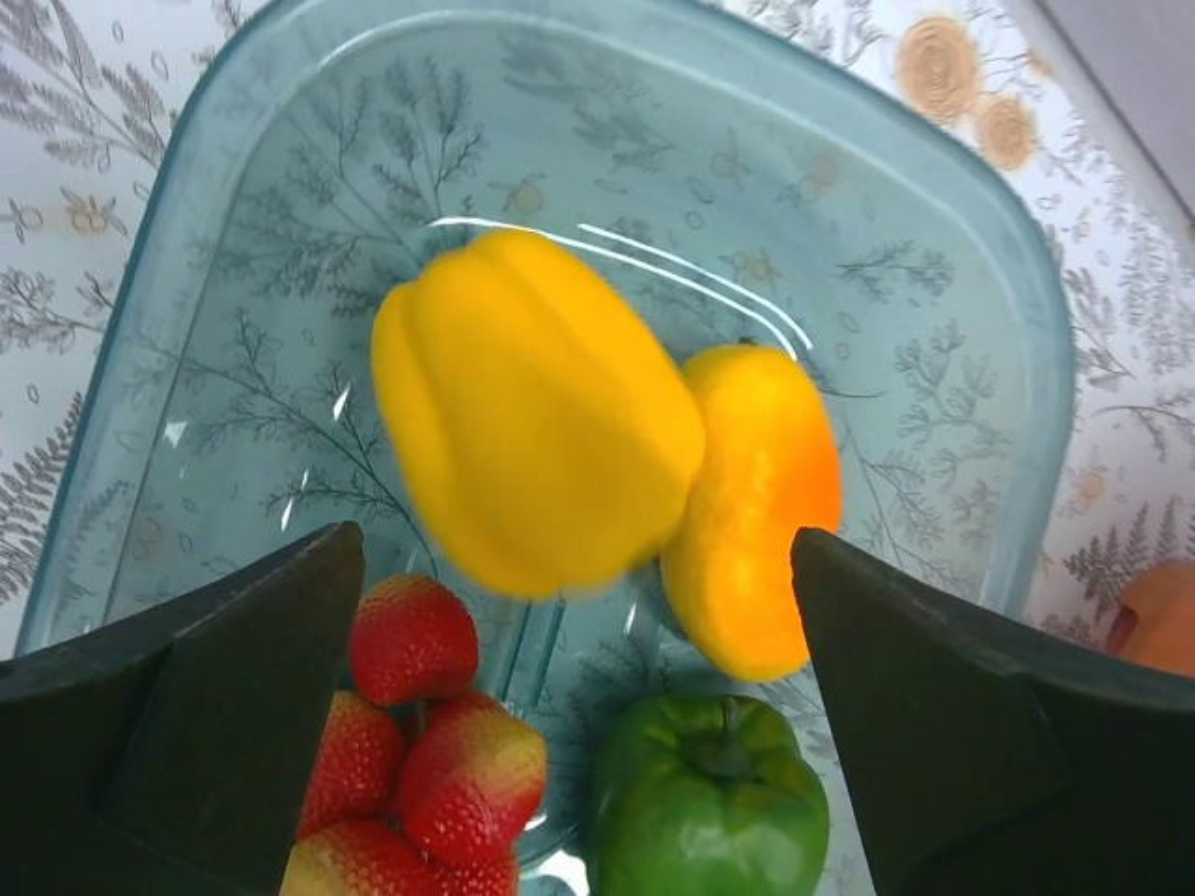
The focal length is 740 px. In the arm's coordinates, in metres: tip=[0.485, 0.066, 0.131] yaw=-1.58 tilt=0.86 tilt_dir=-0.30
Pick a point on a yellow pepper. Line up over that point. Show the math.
Yellow pepper: at (542, 419)
Spot straight below the gripper: (539, 522)
Error right in the image: about 0.000 m
Error up in the image: about 0.025 m
Image right, in the arm's axes = (cos(yaw), sin(yaw)) = (cos(-1.58), sin(-1.58)) = (-0.009, -1.000)
Image up, in the arm's axes = (-sin(yaw), cos(yaw)) = (1.000, -0.009)
Move = error right * image right + error up * image up = 0.000 * (-0.009, -1.000) + 0.025 * (1.000, -0.009) = (0.025, 0.000) m
Goal = tip + move = (0.485, 0.066) + (0.025, 0.000) = (0.510, 0.066) m
Distance to move = sqrt(0.025^2 + 0.000^2) = 0.025 m
Lined up before the move (within 0.02 m)? 0.025 >= 0.02, so no
